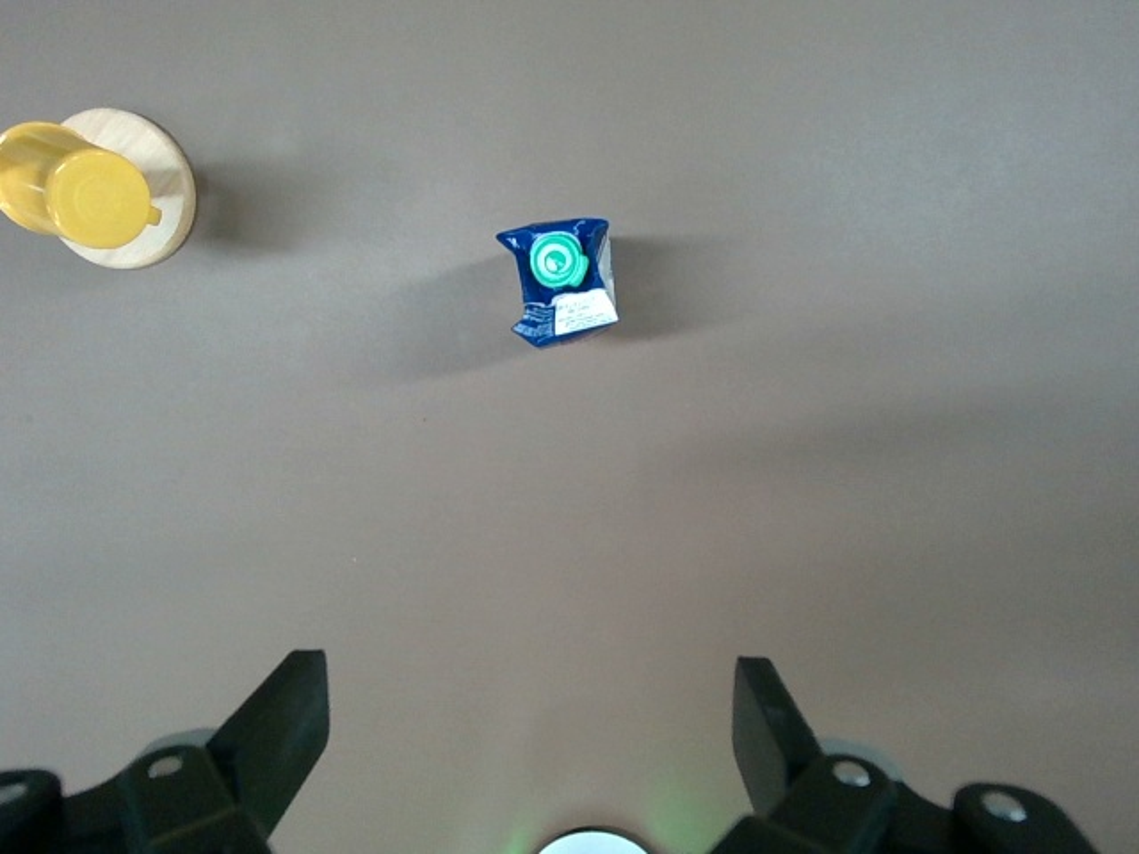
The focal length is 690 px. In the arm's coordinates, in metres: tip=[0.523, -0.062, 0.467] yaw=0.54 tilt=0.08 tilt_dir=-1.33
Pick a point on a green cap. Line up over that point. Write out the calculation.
Green cap: at (559, 265)
Where the gripper would land: (576, 418)
Gap right in the picture ≈ -0.003 m
Gap up in the picture ≈ 0.120 m
Picture right, in the arm's axes = (cos(yaw), sin(yaw)) = (cos(0.54), sin(0.54)) = (0.858, 0.514)
Picture up, in the arm's axes = (-sin(yaw), cos(yaw)) = (-0.514, 0.858)
Move = gap right × picture right + gap up × picture up = -0.003 × (0.858, 0.514) + 0.120 × (-0.514, 0.858) = (-0.064, 0.101) m
New position = tip + move = (0.523, -0.062) + (-0.064, 0.101) = (0.459, 0.039) m
Distance to move = √((-0.064)² + 0.101²) = 0.120 m
Lined up before the move (within 0.02 m)? 0.120 ≥ 0.02, so no
